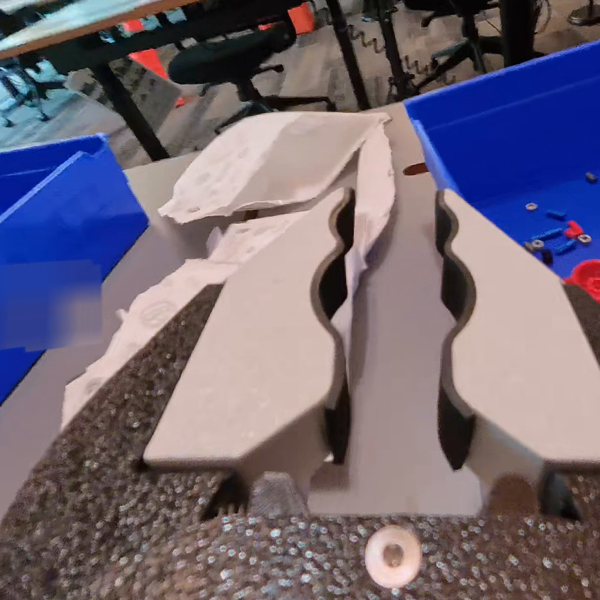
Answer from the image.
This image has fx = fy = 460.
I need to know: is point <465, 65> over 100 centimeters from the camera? yes
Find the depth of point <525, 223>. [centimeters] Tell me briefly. Around 32.1 centimeters.
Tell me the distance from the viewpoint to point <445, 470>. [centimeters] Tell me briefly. Estimated at 23.5 centimeters.
